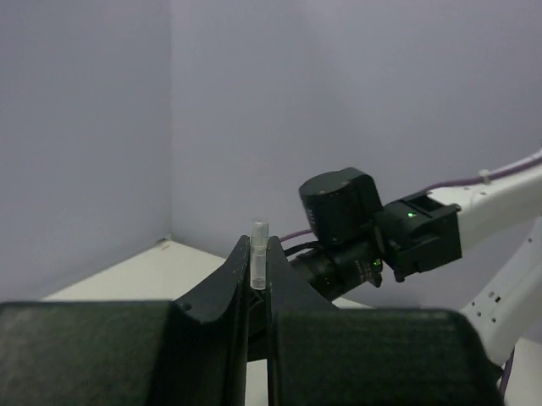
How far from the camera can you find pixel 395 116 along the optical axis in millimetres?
677

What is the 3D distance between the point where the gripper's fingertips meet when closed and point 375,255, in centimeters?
21.9

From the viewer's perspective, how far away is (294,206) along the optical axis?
82.9 cm

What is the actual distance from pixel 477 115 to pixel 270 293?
0.677 m

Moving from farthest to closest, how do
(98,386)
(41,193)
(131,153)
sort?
1. (131,153)
2. (41,193)
3. (98,386)

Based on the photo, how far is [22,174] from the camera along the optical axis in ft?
2.016

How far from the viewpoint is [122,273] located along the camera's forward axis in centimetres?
77.7

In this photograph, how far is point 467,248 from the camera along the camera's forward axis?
33.6 centimetres

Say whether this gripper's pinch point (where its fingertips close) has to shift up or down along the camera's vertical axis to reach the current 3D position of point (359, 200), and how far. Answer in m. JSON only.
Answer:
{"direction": "up", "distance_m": 0.030}

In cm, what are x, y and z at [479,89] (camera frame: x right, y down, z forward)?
(37.5, -21.5, 60.2)

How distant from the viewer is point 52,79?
62.8 cm

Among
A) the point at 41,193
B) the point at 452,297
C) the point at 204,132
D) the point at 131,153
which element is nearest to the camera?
the point at 41,193

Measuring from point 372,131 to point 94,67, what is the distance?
610 millimetres

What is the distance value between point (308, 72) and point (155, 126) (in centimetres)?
43.6

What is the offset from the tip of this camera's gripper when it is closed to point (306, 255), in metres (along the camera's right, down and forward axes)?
(0.039, 0.026, 0.189)

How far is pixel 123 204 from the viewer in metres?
0.841

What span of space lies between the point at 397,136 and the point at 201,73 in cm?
51.7

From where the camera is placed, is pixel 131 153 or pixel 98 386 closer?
pixel 98 386

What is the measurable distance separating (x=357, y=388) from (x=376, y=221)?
0.323 m

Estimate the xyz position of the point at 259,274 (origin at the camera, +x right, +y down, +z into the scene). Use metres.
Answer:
(-0.007, 0.028, 0.135)

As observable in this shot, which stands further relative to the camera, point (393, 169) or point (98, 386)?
point (393, 169)

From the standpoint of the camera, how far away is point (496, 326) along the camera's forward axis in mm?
405

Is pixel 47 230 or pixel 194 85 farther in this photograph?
pixel 194 85

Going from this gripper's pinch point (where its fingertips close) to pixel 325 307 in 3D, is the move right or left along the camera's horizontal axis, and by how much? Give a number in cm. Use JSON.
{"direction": "right", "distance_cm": 2.0}

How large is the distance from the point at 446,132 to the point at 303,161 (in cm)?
30.9

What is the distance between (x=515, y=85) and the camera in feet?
1.897

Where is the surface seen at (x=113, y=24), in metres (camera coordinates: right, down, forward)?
(-0.359, -0.397, 0.718)
